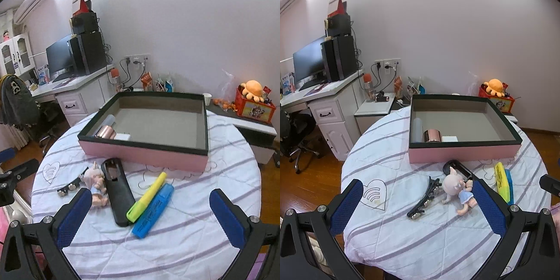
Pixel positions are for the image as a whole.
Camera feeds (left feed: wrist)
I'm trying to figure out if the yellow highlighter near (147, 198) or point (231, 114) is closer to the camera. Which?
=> the yellow highlighter near (147, 198)
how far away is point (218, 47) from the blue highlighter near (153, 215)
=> approx. 118.0 centimeters
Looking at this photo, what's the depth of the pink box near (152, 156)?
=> approx. 26.2 centimeters
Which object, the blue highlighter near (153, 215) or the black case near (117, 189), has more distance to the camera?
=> the black case
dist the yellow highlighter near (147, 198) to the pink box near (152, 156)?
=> approx. 8.4 centimeters
